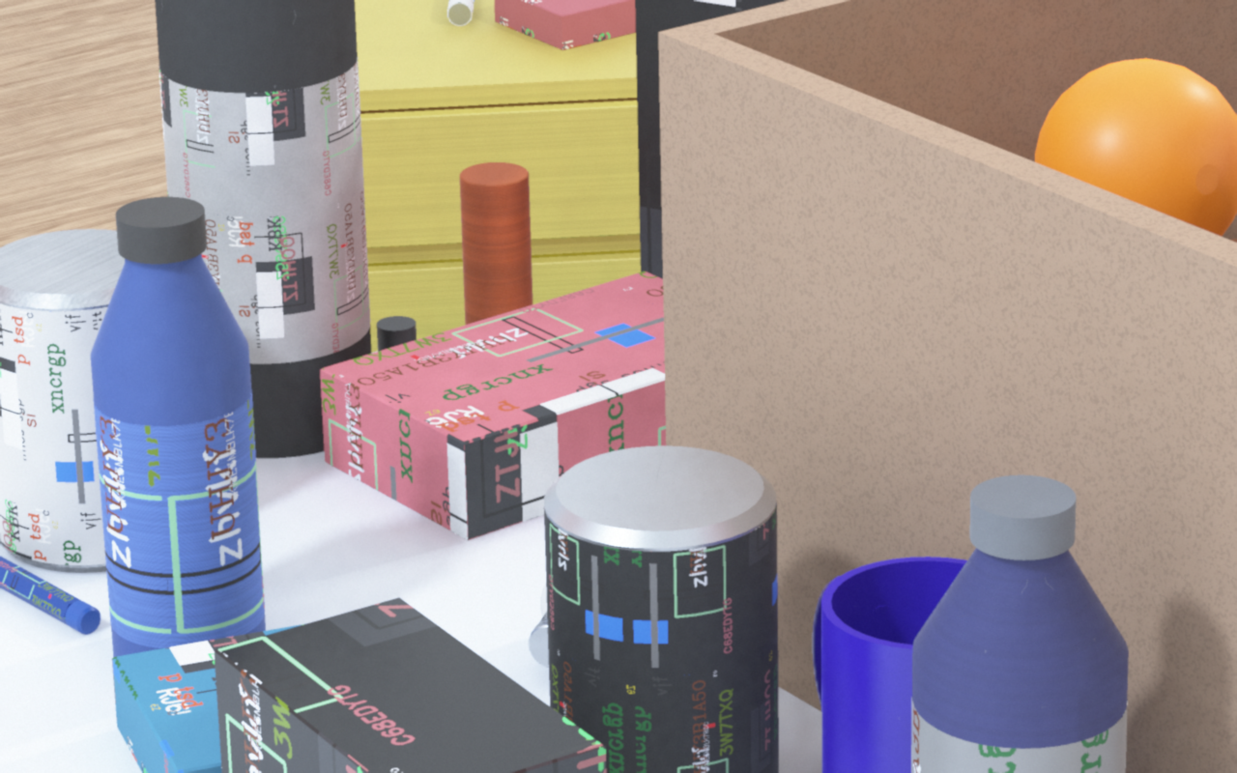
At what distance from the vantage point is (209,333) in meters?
1.40

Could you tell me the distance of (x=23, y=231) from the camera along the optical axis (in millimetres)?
4300

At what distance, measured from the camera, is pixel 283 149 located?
5.150 feet

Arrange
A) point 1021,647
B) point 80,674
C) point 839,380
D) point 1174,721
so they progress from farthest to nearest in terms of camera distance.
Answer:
point 80,674 → point 839,380 → point 1174,721 → point 1021,647

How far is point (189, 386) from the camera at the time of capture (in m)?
1.40

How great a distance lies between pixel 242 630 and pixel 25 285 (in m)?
0.15

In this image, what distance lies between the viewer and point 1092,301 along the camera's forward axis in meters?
1.24

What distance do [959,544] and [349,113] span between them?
372 millimetres

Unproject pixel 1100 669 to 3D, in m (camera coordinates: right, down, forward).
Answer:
(0.137, 0.080, 1.182)

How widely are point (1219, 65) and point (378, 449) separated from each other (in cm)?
34.7

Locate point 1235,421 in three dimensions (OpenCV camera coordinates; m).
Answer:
(0.178, 0.010, 1.197)

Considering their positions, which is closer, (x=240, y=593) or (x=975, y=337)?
(x=975, y=337)

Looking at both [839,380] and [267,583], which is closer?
[839,380]

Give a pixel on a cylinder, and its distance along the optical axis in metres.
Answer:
[496,240], 1.682 metres

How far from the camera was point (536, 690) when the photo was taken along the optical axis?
143.0cm

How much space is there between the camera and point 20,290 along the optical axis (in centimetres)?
148.7

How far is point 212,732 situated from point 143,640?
0.10 metres

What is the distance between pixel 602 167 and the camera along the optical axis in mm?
2903
